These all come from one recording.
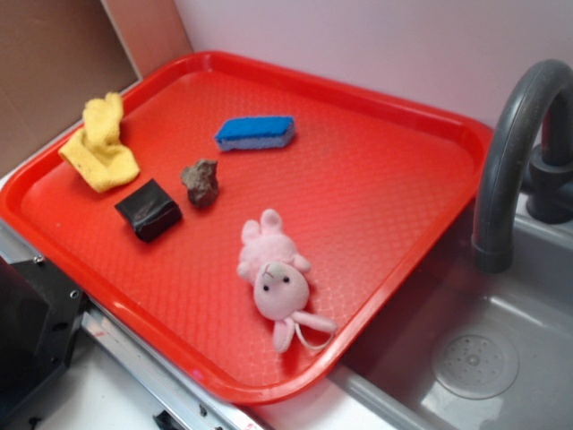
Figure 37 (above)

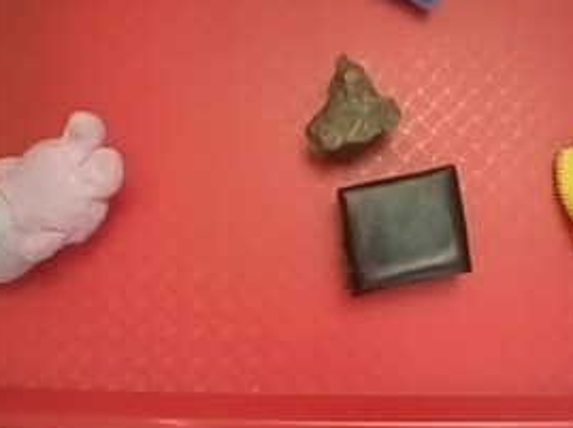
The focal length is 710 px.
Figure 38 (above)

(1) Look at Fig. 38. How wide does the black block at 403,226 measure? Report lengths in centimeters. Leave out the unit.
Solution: 5.0
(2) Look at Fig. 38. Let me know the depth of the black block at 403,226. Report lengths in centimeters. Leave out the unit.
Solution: 28.8
